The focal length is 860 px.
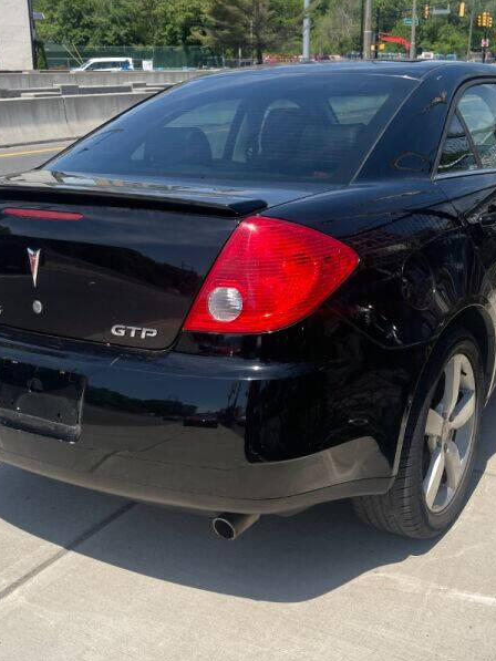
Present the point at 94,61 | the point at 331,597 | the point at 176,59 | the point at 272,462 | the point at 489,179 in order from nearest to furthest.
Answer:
the point at 272,462, the point at 331,597, the point at 489,179, the point at 94,61, the point at 176,59

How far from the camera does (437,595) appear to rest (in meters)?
2.70

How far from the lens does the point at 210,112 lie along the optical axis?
3425mm

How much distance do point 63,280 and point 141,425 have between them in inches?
19.1

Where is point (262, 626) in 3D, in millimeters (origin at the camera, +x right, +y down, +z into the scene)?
(45, 881, 2596)

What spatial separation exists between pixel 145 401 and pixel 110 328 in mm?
247

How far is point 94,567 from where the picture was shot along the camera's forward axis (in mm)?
2905

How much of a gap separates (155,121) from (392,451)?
173 centimetres

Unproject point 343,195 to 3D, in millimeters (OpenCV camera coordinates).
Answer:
(284, -400, 2539)

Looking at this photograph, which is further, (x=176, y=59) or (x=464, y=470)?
(x=176, y=59)

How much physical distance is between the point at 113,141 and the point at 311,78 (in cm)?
84

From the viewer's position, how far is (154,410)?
7.60ft

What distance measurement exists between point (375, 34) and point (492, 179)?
5986 cm

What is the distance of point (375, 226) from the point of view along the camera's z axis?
8.21 ft

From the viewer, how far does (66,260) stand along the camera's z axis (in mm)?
2471

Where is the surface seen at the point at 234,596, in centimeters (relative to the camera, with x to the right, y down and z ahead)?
(-4, 84, 274)

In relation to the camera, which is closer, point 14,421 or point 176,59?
point 14,421

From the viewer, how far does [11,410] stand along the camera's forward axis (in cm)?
259

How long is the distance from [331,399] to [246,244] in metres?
0.48

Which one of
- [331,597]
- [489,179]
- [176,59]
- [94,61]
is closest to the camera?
[331,597]

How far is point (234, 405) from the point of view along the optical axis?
7.29 feet

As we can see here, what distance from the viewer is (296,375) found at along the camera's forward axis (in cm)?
224
